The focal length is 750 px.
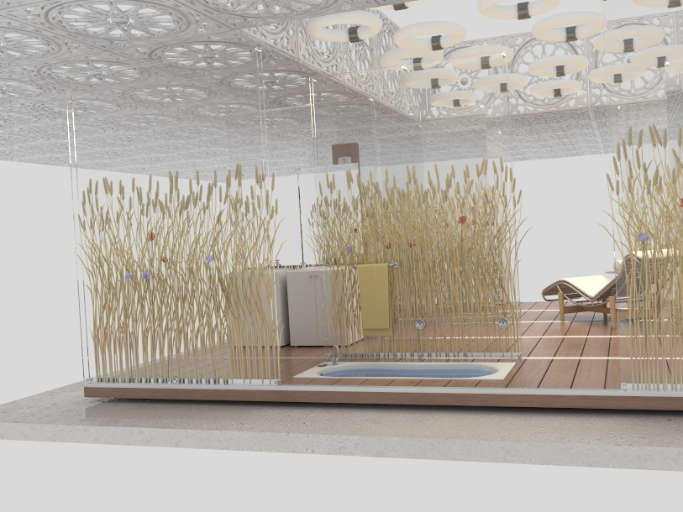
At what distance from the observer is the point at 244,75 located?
572 centimetres

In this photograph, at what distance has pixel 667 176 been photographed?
4.68 meters

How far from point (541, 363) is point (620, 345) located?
1232 mm

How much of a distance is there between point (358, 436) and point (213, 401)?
69.4 inches

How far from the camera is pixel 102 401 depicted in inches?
252

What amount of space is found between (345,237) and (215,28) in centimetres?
214

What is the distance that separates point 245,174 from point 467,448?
265 cm

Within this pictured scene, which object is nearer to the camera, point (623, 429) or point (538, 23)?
point (623, 429)

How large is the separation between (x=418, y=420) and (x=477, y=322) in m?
1.57

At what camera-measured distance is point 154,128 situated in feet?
19.8

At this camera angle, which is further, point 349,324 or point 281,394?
point 349,324

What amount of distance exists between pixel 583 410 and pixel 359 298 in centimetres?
237

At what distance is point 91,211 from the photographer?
6275mm

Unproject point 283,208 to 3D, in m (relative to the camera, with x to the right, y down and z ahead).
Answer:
(-0.65, -0.53, 8.38)

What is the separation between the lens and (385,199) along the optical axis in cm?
666

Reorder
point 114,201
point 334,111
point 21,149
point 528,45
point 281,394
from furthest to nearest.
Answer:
point 21,149
point 528,45
point 334,111
point 114,201
point 281,394

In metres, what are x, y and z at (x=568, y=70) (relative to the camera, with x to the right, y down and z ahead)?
(2.81, -2.30, 9.13)

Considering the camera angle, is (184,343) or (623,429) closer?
(623,429)

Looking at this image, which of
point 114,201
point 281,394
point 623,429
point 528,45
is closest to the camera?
point 623,429

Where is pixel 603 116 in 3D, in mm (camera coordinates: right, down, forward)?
(4096, -2186, 11513)

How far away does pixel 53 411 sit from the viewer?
20.1 feet

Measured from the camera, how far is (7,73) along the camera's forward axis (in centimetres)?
692

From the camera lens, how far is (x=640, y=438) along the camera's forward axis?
433 centimetres
